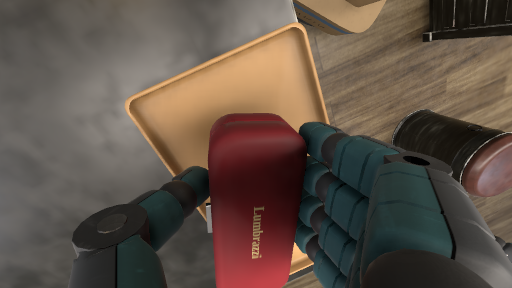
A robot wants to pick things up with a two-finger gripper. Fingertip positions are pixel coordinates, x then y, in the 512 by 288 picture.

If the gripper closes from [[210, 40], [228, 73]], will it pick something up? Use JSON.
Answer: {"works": true}

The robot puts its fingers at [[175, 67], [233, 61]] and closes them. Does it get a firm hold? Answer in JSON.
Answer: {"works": false, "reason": "finger_hits_object"}

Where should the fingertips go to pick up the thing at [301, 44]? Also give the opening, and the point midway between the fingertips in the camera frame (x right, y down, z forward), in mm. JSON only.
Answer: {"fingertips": [[204, 46], [218, 75]], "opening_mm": 27, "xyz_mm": [-40, -75, 185]}

